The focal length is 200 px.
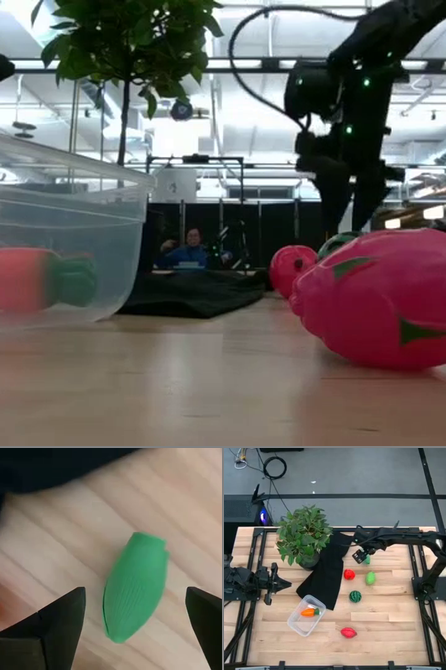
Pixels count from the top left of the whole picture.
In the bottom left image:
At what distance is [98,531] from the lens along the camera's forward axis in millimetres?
183

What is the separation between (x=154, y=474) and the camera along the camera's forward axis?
0.18m

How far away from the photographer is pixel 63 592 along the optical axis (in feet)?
0.60

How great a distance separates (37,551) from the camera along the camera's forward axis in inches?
7.17

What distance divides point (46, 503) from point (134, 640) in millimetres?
150

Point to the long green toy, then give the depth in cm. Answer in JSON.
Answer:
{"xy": [134, 595], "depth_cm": 14.2}

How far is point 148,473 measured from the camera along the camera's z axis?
0.598 feet

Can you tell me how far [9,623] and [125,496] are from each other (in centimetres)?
15.7

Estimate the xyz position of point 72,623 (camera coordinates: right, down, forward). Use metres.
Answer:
(-0.016, 0.027, 0.083)

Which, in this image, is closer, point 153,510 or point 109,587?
point 109,587

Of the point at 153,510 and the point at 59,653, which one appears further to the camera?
the point at 153,510

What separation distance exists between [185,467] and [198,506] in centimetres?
3.8

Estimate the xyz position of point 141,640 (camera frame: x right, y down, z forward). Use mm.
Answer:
(29, 77, 188)

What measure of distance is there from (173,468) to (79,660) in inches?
7.85

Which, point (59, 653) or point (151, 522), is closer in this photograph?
point (59, 653)

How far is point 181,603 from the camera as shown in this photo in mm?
188

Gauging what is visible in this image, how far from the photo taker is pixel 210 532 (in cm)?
18.6

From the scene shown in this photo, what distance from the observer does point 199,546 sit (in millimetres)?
187
